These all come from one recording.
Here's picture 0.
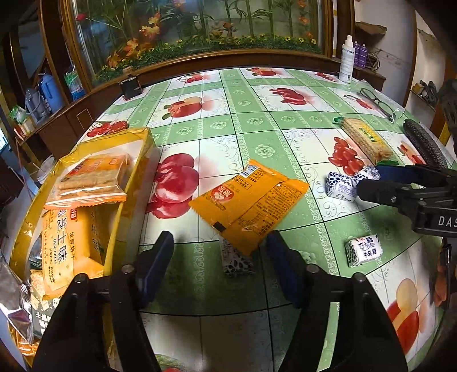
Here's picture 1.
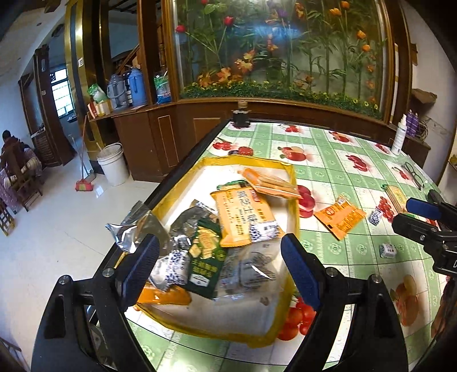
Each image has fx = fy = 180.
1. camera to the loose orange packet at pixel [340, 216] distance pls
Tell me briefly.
237 mm.
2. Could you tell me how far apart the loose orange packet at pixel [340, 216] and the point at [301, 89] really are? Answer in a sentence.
That's roughly 1207 mm.
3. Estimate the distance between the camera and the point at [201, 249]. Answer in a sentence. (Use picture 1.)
The point at [201, 249] sits about 198 mm away.
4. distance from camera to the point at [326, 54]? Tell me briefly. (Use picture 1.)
Approximately 840 mm.
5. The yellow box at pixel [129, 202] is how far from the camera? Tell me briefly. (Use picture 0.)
Estimated at 121 mm.
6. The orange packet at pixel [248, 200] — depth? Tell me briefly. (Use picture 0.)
About 140 mm.
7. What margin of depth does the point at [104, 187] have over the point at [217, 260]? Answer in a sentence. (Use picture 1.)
I'd say 1472 mm.
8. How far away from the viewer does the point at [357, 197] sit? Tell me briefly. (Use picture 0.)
Maybe 139 mm.
